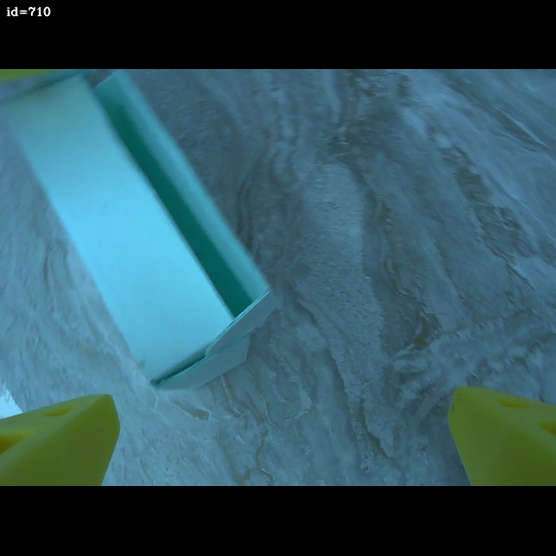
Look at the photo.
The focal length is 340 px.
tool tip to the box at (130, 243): 9.1 cm
